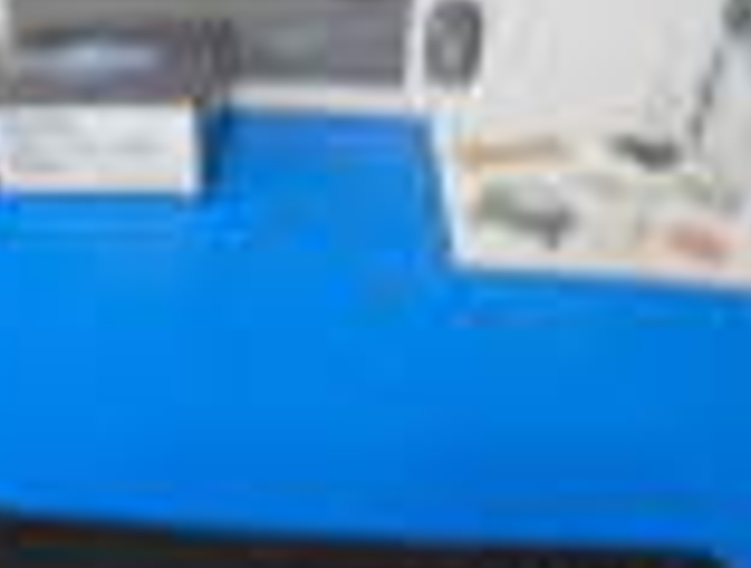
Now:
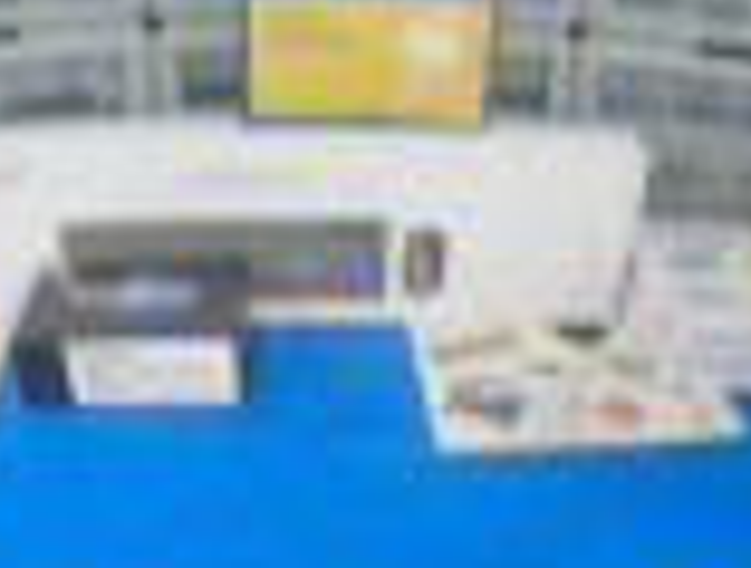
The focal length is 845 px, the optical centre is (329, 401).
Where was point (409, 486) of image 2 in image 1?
[416, 315]
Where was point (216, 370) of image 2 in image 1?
[173, 147]
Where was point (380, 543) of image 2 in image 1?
[367, 377]
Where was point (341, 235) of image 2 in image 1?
[351, 0]
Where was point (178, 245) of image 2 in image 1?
[146, 8]
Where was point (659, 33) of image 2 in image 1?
out of view
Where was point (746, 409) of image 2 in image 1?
out of view
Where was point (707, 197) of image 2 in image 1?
out of view
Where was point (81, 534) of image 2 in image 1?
out of view
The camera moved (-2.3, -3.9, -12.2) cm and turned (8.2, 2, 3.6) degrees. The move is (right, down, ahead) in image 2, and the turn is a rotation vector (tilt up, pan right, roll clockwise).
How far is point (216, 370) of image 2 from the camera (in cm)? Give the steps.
Same point in image 1: (173, 147)
Lens distortion: too large to triangulate
Depth ≈ 51.0 cm
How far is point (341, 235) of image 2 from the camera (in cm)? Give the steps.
Same point in image 1: (351, 0)
Lens distortion: too large to triangulate
Depth ≈ 55.8 cm
